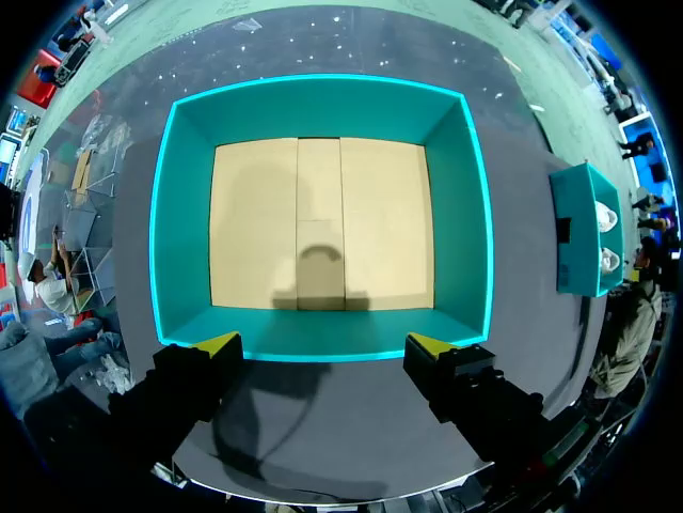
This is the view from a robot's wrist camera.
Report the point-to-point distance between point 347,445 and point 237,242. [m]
Around 0.437 meters.
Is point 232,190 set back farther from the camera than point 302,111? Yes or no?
Yes.
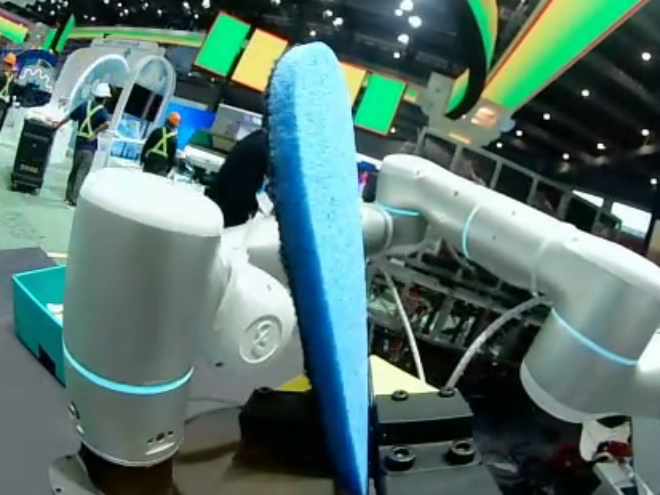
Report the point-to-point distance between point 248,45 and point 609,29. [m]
Around 6.113 meters.
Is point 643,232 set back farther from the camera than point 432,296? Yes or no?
Yes.
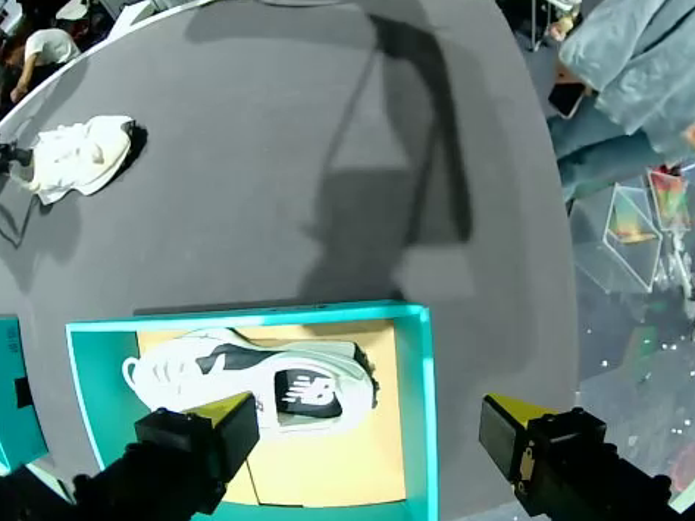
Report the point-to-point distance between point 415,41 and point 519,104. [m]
Around 0.200 meters.
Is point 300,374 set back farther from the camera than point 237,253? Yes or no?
No.
